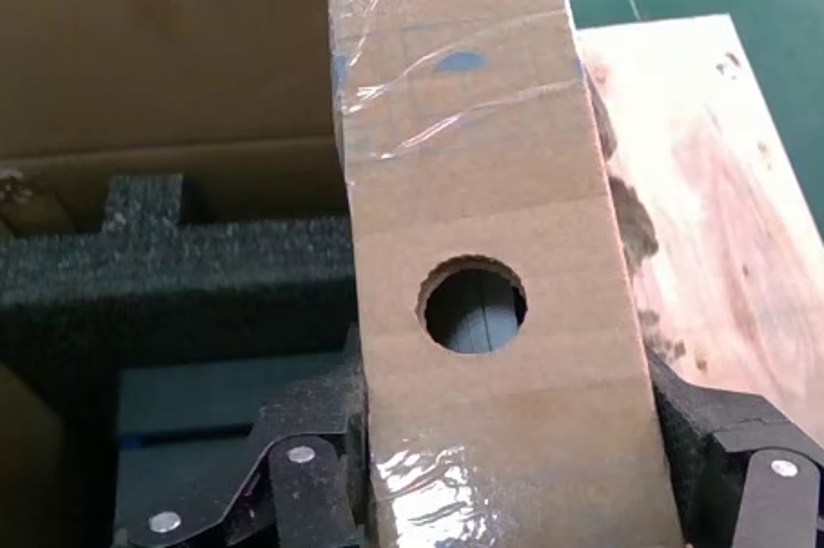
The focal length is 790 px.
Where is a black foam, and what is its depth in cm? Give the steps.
Position in the image: (155, 291)
Opposite edges: (123, 178), (190, 361)
Size in the image = √((190 - 123)² + (361 - 178)²) = 195 px
Physical size ≈ 10.6 cm
Distance = focal length × physical size / size in the image = 790 × 10.6 / 195 = 42.9 cm
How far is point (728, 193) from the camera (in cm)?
121.5
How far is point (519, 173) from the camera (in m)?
0.150
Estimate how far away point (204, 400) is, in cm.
45.5
